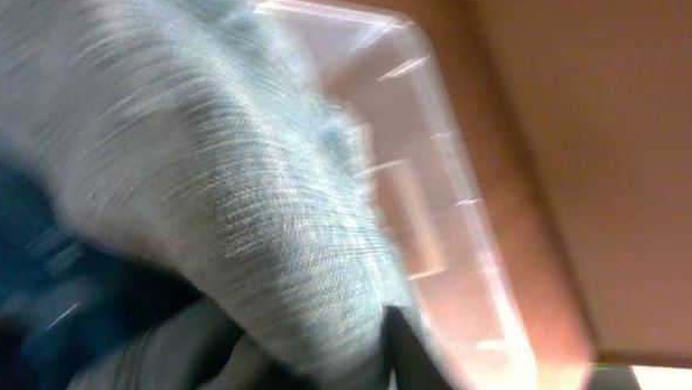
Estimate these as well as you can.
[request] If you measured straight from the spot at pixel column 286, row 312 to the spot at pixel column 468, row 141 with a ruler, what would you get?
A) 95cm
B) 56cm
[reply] B) 56cm
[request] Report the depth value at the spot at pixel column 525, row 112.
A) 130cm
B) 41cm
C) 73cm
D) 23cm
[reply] C) 73cm
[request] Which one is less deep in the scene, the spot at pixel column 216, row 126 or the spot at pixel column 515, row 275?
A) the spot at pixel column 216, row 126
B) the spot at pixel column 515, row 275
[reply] A) the spot at pixel column 216, row 126
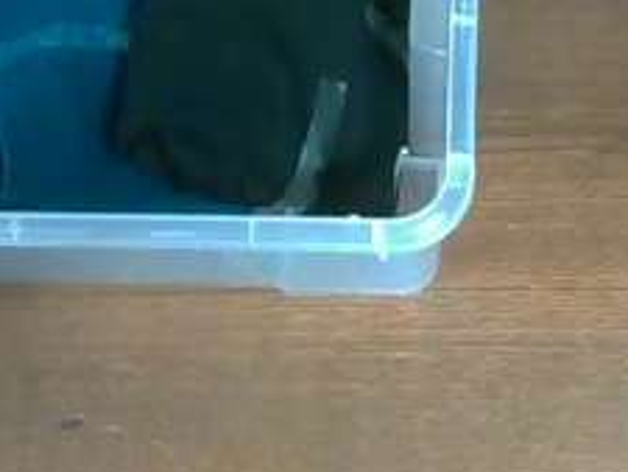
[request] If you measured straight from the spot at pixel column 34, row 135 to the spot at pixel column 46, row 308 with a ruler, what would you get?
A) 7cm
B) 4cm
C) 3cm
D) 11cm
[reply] D) 11cm
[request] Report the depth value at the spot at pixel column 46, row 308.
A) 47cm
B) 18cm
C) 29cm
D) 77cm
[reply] A) 47cm
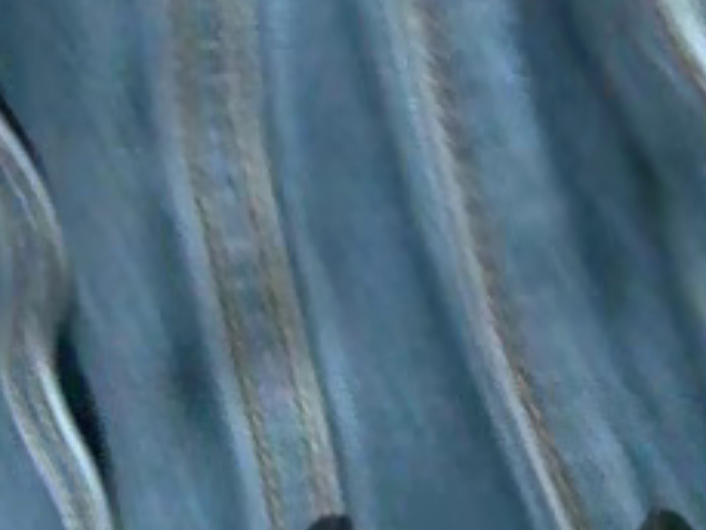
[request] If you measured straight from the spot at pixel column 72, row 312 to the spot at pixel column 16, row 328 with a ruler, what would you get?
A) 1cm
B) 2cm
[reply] A) 1cm
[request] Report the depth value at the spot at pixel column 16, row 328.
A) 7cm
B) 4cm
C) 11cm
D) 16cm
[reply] D) 16cm
